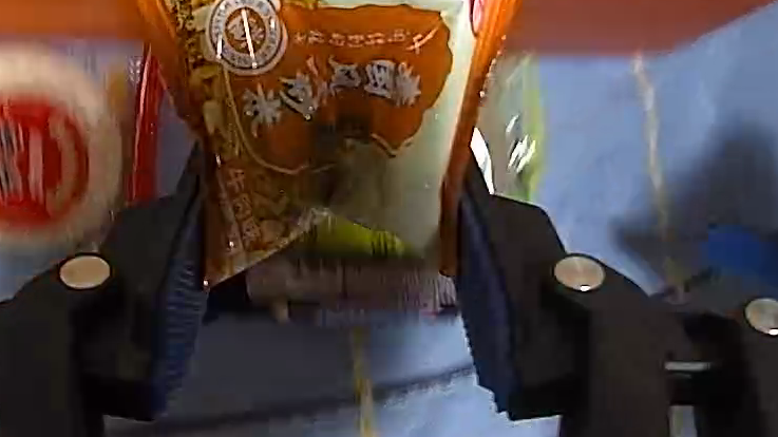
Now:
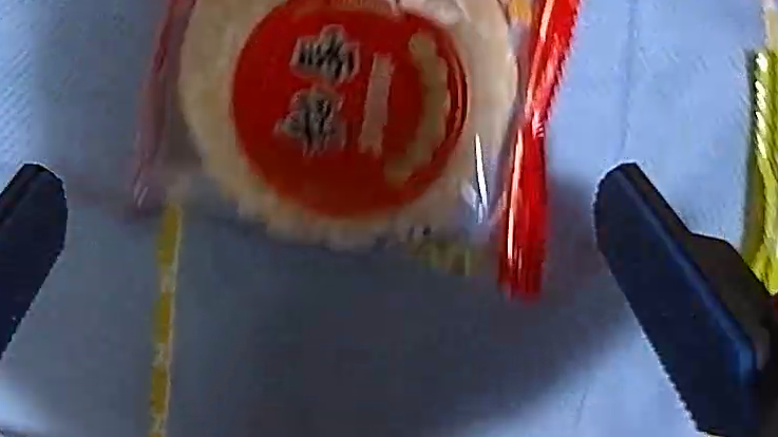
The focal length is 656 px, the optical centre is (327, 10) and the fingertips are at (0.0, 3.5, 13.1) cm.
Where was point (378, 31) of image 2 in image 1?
[31, 121]
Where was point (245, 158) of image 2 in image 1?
out of view
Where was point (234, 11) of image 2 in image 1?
out of view
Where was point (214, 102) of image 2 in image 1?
out of view
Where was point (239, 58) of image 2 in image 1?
out of view
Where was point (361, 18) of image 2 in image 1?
[20, 115]
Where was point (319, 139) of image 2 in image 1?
[7, 188]
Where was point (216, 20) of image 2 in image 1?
out of view
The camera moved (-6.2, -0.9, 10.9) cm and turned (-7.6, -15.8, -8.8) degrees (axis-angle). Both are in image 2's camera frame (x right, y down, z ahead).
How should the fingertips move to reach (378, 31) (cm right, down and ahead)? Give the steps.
Same point in image 1: (31, 121)
Lens distortion: too large to triangulate
Depth by eye ≈ 14.5 cm
Right of the camera = (x - centre x) × depth / focal length = (378 - 327) × 14.5 / 656 = 1.1 cm
Down from the camera = (y - centre y) × depth / focal length = (31 - 10) × 14.5 / 656 = 0.5 cm
Offset = (right, down, depth) - fingertips = (1.1, 0.5, 14.5) - (0.0, 3.5, 13.1) = (1.1, -3.0, 1.4) cm
Between the fingers? no
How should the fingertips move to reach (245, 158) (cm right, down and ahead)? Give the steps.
Same point in image 1: out of view, so can't triangulate
Depth by eye ≈ 14.1 cm
Right of the camera = (x - centre x) × depth / focal length = (245 - 327) × 14.1 / 656 = -1.8 cm
Down from the camera = (y - centre y) × depth / focal length = (158 - 10) × 14.1 / 656 = 3.2 cm
Offset = (right, down, depth) - fingertips = (-1.8, 3.2, 14.1) - (0.0, 3.5, 13.1) = (-1.8, -0.3, 1.0) cm
Between the fingers? maybe
